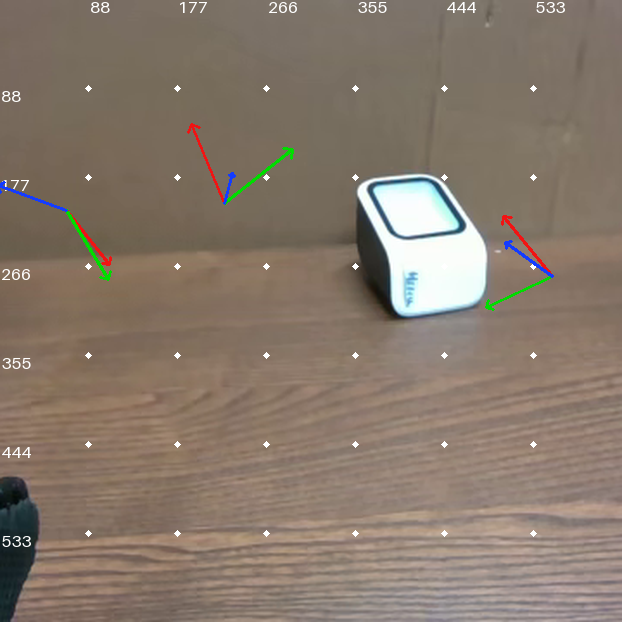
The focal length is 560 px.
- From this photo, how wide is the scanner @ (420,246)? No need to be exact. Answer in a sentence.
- It measures about 0.11 m.
